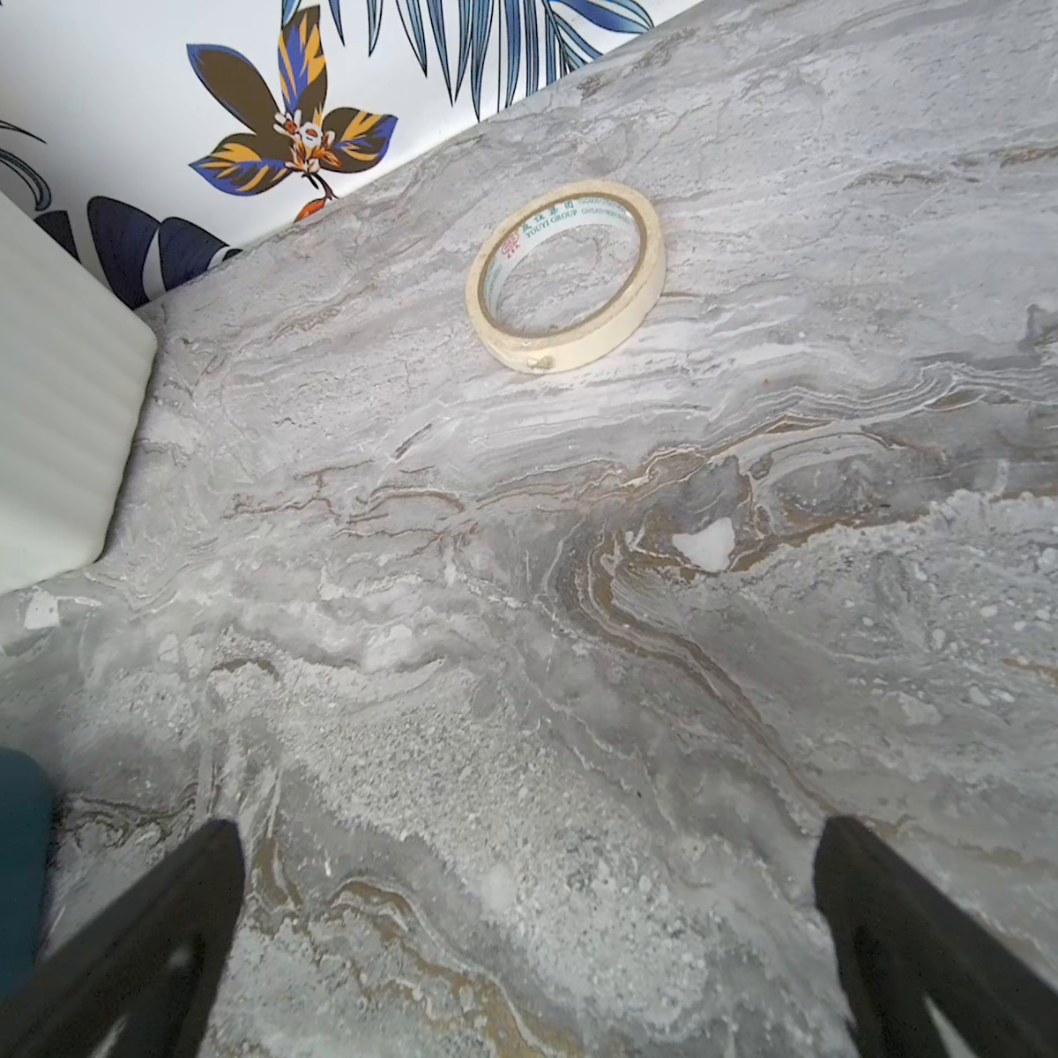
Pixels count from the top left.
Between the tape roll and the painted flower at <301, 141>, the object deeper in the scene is the painted flower.
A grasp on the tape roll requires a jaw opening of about 0.095 m.
